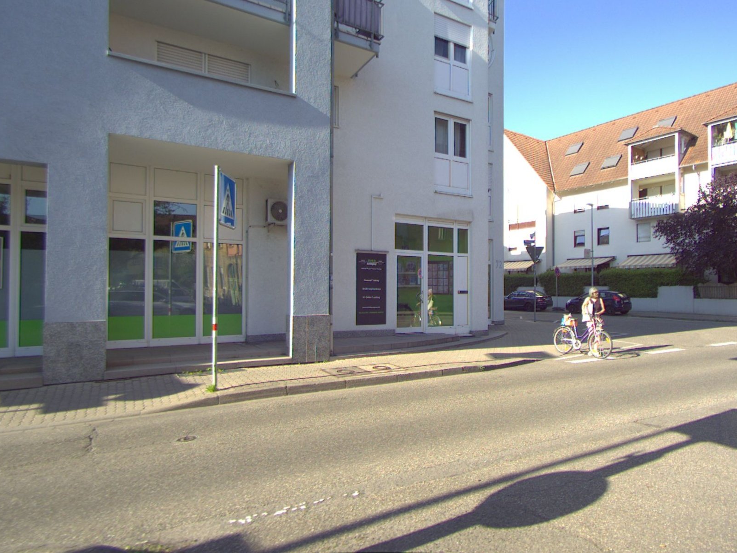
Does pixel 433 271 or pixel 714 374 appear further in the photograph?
pixel 433 271

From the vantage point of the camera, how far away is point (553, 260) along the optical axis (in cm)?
3840

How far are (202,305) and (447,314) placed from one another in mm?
7310

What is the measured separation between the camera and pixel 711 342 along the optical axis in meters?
13.6

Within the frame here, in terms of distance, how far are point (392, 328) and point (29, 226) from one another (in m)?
8.68

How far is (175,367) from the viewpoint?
9727 mm

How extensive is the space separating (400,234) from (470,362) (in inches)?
203

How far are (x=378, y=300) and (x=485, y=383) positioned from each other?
391 centimetres

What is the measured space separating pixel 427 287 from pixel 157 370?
8016mm

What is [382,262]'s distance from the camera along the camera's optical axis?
476 inches

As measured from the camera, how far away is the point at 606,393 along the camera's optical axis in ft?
25.0

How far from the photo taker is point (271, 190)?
33.3 feet

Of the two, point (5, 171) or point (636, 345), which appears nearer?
point (5, 171)

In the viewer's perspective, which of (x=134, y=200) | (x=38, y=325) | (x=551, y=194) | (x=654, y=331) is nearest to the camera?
(x=38, y=325)

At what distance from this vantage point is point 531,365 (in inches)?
426

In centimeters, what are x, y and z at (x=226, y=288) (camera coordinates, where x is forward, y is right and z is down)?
(1042, -322, 26)

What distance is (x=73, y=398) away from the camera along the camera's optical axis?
23.9ft

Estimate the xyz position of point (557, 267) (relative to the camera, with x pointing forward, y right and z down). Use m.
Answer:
(38.10, 16.04, -0.69)

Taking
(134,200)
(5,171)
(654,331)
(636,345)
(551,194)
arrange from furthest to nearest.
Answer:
(551,194)
(654,331)
(636,345)
(134,200)
(5,171)

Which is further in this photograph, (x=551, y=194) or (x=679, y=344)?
(x=551, y=194)

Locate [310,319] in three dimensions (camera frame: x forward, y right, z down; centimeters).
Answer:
(927, -117, 84)

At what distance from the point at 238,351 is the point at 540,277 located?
29533mm

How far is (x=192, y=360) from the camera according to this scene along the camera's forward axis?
993 cm
